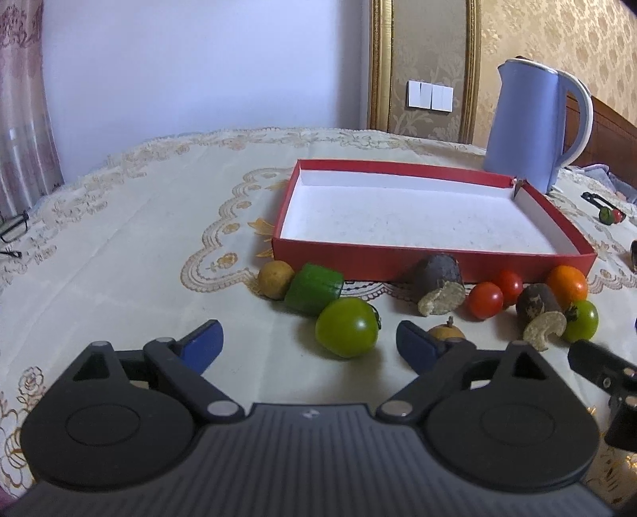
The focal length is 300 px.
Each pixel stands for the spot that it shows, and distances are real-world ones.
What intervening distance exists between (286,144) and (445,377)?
53.2cm

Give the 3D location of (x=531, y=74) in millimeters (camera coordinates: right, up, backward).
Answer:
(363, 291, -317)

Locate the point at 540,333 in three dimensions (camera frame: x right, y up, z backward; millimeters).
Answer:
(155, -56, -149)

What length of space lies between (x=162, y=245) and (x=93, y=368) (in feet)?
0.671

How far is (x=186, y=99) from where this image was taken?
84.4 centimetres

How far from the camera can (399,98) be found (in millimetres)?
835

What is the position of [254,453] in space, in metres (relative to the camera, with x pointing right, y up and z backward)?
(-0.011, -0.040, -0.048)

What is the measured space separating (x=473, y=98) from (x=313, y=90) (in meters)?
0.565

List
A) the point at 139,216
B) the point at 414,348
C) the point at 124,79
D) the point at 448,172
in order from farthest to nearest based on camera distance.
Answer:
the point at 124,79 → the point at 448,172 → the point at 139,216 → the point at 414,348

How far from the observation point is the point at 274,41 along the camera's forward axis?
30.65 inches

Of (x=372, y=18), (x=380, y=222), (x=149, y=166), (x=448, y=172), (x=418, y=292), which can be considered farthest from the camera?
(x=372, y=18)

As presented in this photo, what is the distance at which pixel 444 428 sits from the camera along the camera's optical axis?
51 mm

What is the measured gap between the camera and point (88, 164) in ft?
2.937

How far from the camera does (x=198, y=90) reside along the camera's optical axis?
835 mm

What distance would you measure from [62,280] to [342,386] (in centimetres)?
26.6

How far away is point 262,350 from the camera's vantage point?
0.167 metres

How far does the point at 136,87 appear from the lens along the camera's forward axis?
78.4cm

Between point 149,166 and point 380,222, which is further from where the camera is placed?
point 149,166

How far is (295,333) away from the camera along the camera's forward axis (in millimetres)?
178

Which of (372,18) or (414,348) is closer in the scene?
(414,348)

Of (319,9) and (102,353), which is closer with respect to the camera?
(102,353)

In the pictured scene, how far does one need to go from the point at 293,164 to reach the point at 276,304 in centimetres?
30.0

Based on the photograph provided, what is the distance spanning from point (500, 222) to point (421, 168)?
12.1cm
